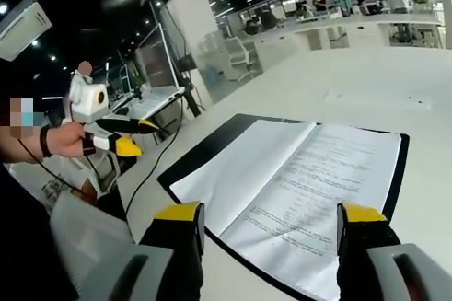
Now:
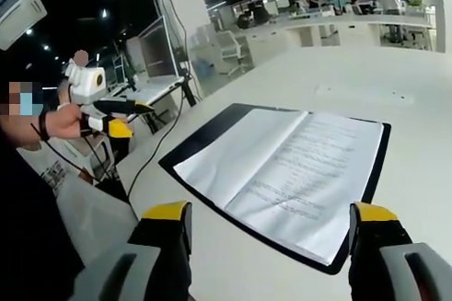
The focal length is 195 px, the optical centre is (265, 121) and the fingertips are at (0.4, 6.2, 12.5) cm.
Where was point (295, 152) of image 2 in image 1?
[300, 172]
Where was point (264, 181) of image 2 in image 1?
[264, 207]
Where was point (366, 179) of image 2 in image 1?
[382, 203]
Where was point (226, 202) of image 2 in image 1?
[222, 229]
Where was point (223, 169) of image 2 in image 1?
[220, 191]
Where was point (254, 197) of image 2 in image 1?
[252, 226]
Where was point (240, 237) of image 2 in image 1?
[237, 269]
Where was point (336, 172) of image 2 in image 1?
[347, 196]
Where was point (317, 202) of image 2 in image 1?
[323, 234]
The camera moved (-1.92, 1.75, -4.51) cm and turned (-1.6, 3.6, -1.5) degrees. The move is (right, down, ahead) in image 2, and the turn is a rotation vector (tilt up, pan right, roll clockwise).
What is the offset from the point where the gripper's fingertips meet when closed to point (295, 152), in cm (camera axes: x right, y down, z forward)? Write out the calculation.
Match in image 1: (300, 172)
Lens distortion: small
Without the rotation = (300, 172) rotated by (1.6, -3.6, 1.5) degrees = (286, 167)
Parallax in y = 167 − 152 = 15 px
Pixels from centre = 167 − 121 = 46 px
Depth = (focal length × move down − pixels from centre × move ahead) / parallax = (195 × 1.75 − 46 × (-4.51)) / 15 = (341.25 − (-207.46)) / 15 = 548.71 / 15 = 36.6 cm
Right of the camera = (x − centre x) × depth / focal length = (295 − 265) × 36.6 / 195 = 5.6 cm
Down from the camera = (y − centre y) × depth / focal length = (152 − 121) × 36.6 / 195 = 5.8 cm
Offset = (right, down, depth) − fingertips = (5.6, 5.8, 36.6) − (0.4, 6.2, 12.5) = (5.2, -0.4, 24.1) cm
Between the fingers? no
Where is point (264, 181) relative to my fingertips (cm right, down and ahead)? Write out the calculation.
Match in image 1: (264, 207)
Lens distortion: too large to triangulate
Depth by eye ≈ 31.5 cm
Right of the camera ≈ -0.2 cm
Down from the camera ≈ 10.0 cm
Offset = (right, down, depth) − fingertips = (-0.2, 10.0, 31.5) − (0.4, 6.2, 12.5) = (-0.6, 3.8, 19.0) cm
Between the fingers? no
